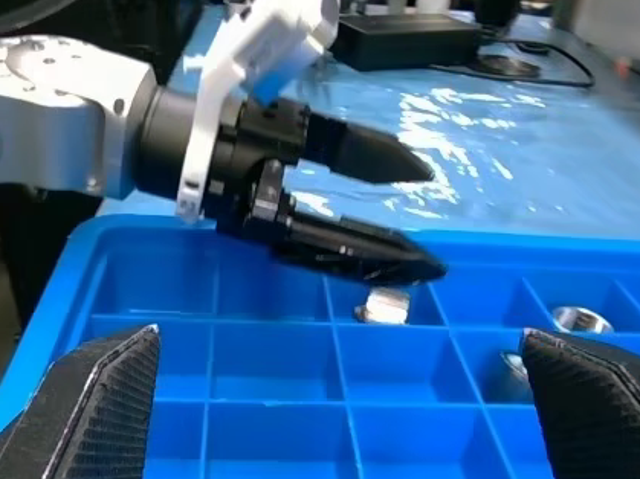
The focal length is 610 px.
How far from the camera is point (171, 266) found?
0.957ft

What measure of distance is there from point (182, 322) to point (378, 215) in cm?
22.7

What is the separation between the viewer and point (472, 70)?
3.006 ft

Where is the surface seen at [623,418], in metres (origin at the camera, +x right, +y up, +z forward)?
(0.038, -0.022, 0.076)

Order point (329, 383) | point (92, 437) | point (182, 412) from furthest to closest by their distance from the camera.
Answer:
point (329, 383) → point (182, 412) → point (92, 437)

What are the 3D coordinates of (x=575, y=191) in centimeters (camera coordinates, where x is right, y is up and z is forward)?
(21.7, 4.0, 54.1)

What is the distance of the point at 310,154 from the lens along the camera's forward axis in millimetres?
306

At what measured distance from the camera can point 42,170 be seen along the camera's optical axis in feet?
0.79

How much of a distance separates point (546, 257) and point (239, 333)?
16.2 cm

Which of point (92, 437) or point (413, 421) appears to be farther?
point (413, 421)

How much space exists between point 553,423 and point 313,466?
15.7cm

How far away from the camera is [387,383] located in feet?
0.91

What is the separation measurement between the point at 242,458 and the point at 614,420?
0.18 metres

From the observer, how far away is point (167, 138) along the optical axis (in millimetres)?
254

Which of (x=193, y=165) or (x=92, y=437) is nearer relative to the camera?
(x=92, y=437)

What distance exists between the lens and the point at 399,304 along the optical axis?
11.36 inches

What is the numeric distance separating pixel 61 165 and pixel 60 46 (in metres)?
0.05

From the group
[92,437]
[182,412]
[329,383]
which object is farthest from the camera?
[329,383]

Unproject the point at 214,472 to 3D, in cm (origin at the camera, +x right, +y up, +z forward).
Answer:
(-4.2, -9.1, 22.7)

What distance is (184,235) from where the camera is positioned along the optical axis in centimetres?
28.9

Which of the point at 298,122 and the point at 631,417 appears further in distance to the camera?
the point at 298,122

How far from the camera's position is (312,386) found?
0.27 meters

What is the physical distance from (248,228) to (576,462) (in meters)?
0.18
